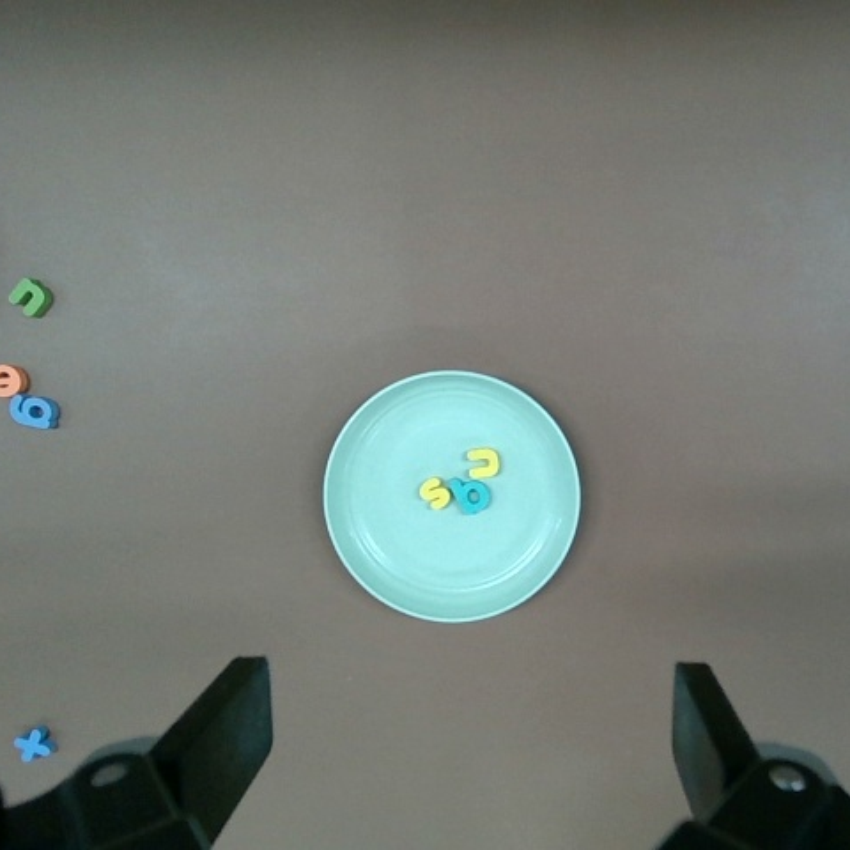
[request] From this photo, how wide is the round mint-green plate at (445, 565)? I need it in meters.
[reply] Close to 0.199 meters.
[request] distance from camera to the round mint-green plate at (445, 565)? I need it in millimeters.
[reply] 559 millimeters or so.
